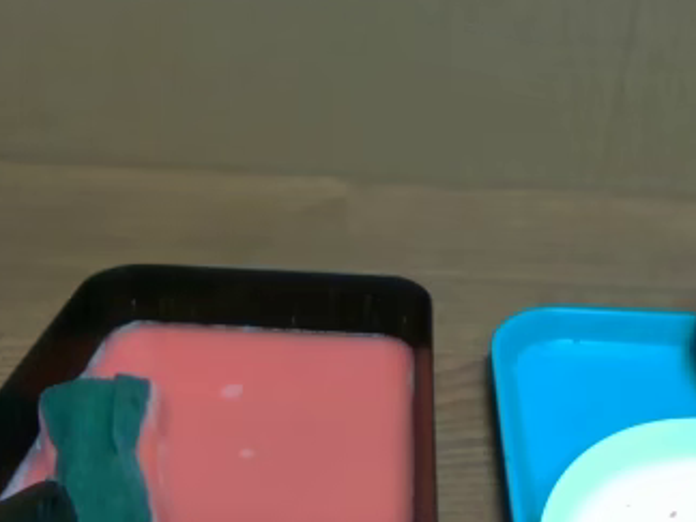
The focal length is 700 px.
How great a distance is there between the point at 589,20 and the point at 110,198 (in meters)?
0.410

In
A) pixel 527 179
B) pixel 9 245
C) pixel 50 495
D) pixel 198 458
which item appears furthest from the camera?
pixel 527 179

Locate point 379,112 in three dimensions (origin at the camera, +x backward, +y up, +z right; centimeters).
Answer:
(-60.2, 12.7, 2.8)

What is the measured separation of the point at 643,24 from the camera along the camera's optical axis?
541 mm

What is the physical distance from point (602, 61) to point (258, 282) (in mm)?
351

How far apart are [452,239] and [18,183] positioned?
0.363m

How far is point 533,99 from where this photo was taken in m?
0.579

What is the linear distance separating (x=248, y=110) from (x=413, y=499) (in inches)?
16.08

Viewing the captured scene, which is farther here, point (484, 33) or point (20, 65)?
point (20, 65)

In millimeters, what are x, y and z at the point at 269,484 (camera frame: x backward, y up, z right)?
(-310, -98, -34)

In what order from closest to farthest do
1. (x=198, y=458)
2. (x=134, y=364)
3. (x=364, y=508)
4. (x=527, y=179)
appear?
(x=364, y=508)
(x=198, y=458)
(x=134, y=364)
(x=527, y=179)

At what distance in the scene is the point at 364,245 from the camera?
1.685ft

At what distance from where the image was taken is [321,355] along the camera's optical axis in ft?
1.275

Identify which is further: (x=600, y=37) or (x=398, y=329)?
(x=600, y=37)

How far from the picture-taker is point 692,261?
0.494 meters

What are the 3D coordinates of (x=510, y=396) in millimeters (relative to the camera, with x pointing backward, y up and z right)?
(-356, -71, 85)

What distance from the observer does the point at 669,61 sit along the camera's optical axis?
0.550m

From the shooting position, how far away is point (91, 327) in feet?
1.274

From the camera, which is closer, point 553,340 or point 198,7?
point 553,340

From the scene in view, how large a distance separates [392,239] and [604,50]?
0.236 metres

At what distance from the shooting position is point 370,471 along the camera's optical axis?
1.030 feet

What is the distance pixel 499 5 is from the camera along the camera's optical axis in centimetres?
54.8

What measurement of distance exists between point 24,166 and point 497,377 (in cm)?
48.1
